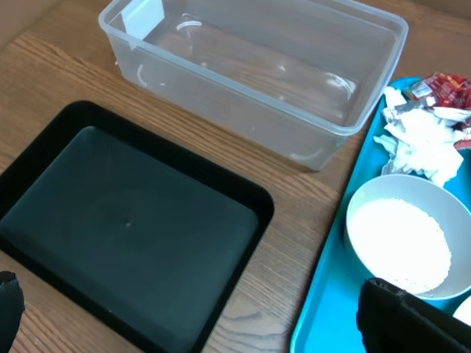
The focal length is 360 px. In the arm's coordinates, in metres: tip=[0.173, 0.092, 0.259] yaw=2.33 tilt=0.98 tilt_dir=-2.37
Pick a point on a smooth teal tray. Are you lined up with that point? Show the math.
Smooth teal tray: pixel (327, 340)
Going straight down, the gripper lands at: (192, 346)
Gap right in the image ~ 0.124 m
Gap up in the image ~ 0.006 m
Image right, in the arm's axes = (cos(yaw), sin(yaw)) = (cos(2.33), sin(2.33)) = (-0.688, 0.725)
Image up, in the arm's axes = (-sin(yaw), cos(yaw)) = (-0.725, -0.688)
Move = gap right * image right + gap up * image up = 0.124 * (-0.688, 0.725) + 0.006 * (-0.725, -0.688) = (-0.090, 0.086) m
Target = tip + move = (0.173, 0.092) + (-0.090, 0.086) = (0.083, 0.178) m
Length of the move = sqrt((-0.090)**2 + 0.086**2) = 0.124 m
Lined up (within 0.02 m)? 0.124 >= 0.02, so no
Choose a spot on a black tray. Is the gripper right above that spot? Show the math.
Black tray: pixel (130, 221)
Going straight down, the gripper lands at: (192, 346)
Gap right in the image ~ -0.070 m
Gap up in the image ~ 0.124 m
Image right, in the arm's axes = (cos(yaw), sin(yaw)) = (cos(2.33), sin(2.33)) = (-0.688, 0.725)
Image up, in the arm's axes = (-sin(yaw), cos(yaw)) = (-0.725, -0.688)
Move = gap right * image right + gap up * image up = -0.070 * (-0.688, 0.725) + 0.124 * (-0.725, -0.688) = (-0.042, -0.136) m
Target = tip + move = (0.173, 0.092) + (-0.042, -0.136) = (0.131, -0.044) m
Length of the move = sqrt((-0.042)**2 + (-0.136)**2) = 0.142 m
Lined up (within 0.02 m)? 0.142 >= 0.02, so no
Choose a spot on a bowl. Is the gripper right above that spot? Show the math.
Bowl: pixel (404, 187)
Going straight down, the gripper lands at: (192, 346)
Gap right in the image ~ 0.216 m
Gap up in the image ~ 0.145 m
Image right, in the arm's axes = (cos(yaw), sin(yaw)) = (cos(2.33), sin(2.33)) = (-0.688, 0.725)
Image up, in the arm's axes = (-sin(yaw), cos(yaw)) = (-0.725, -0.688)
Move = gap right * image right + gap up * image up = 0.216 * (-0.688, 0.725) + 0.145 * (-0.725, -0.688) = (-0.254, 0.057) m
Target = tip + move = (0.173, 0.092) + (-0.254, 0.057) = (-0.081, 0.149) m
Length of the move = sqrt((-0.254)**2 + 0.057**2) = 0.260 m
Lined up (within 0.02 m)? 0.260 >= 0.02, so no
